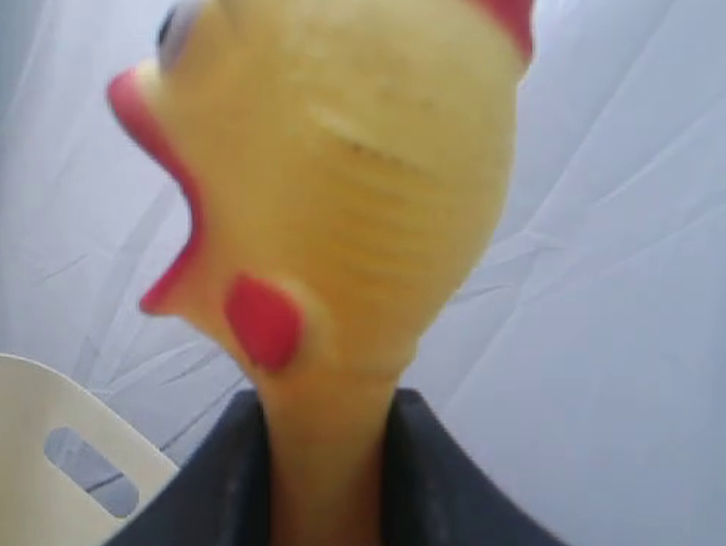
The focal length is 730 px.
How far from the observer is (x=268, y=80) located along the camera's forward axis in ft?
0.282

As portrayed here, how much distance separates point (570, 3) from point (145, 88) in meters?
0.503

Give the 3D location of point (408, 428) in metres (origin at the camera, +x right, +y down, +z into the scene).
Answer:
(0.006, 0.020, 0.097)

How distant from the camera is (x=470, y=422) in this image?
0.568 m

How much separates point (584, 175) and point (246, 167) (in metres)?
0.484

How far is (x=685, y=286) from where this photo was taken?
1.740 feet

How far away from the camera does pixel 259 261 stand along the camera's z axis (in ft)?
0.302

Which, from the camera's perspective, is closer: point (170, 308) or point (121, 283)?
point (170, 308)

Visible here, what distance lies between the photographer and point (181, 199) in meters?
0.615

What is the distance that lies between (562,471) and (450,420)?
3.46 inches

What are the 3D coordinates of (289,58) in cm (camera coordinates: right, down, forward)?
(-0.9, -2.5, 8.5)

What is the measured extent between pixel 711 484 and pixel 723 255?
162mm

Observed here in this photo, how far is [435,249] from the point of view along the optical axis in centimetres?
9.3

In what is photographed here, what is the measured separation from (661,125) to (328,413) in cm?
49.0

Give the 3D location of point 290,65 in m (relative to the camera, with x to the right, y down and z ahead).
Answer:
(-0.009, -0.024, 0.085)

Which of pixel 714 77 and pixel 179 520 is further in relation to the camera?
pixel 714 77

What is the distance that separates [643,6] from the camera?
521 mm

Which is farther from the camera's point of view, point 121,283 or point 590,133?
point 121,283

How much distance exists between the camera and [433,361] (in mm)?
570

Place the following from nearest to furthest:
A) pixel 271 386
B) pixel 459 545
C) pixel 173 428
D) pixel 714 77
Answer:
pixel 459 545 < pixel 271 386 < pixel 714 77 < pixel 173 428

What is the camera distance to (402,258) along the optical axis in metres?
0.092

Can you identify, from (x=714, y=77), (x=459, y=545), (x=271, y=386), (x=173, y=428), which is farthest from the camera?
(x=173, y=428)

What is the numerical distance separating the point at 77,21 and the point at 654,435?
58.0 cm
